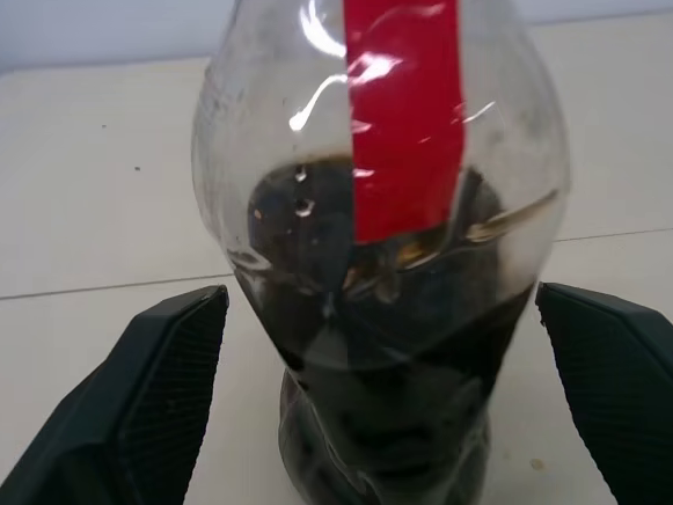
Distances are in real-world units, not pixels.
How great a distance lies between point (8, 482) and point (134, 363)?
0.063 ft

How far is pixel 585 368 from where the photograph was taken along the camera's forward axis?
0.269 ft

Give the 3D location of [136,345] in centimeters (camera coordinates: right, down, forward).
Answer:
(-3.1, 1.4, 7.0)

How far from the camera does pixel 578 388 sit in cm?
8.4

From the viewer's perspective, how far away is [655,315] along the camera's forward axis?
7.4 centimetres

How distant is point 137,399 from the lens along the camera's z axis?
6.2cm

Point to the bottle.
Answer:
[381, 265]

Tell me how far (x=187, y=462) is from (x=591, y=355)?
0.073 meters

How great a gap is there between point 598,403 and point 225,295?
7.7 cm

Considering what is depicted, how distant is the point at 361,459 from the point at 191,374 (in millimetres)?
32

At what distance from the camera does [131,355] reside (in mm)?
68

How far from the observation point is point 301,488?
0.346ft

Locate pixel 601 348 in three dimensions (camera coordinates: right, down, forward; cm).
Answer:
(4.6, 1.7, 7.7)

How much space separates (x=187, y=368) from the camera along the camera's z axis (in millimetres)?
77

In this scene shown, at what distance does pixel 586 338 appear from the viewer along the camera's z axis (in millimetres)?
82
